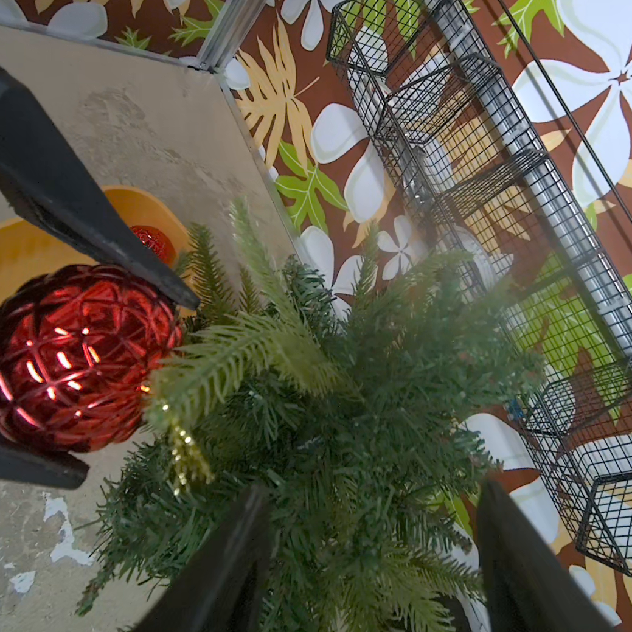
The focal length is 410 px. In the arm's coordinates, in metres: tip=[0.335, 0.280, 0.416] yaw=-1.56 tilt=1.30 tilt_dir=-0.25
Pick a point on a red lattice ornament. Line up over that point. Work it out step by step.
Red lattice ornament: pixel (76, 356)
Spot straight below the gripper: (22, 611)
Gap right in the picture ≈ -0.066 m, ignoring height (the point only appears right of the landing spot because of the viewpoint)
Gap up in the picture ≈ 0.032 m
Picture right, in the arm's axes = (cos(yaw), sin(yaw)) = (cos(-1.56), sin(-1.56)) = (0.011, -1.000)
Picture up, in the arm's axes = (-sin(yaw), cos(yaw)) = (1.000, 0.011)
Move = gap right × picture right + gap up × picture up = -0.066 × (0.011, -1.000) + 0.032 × (1.000, 0.011) = (0.031, 0.066) m
Target = tip + move = (0.335, 0.280) + (0.031, 0.066) = (0.366, 0.346) m
Distance to move = √(0.031² + 0.066²) = 0.073 m
Lined up before moving (within 0.02 m)? 0.073 ≥ 0.02, so no
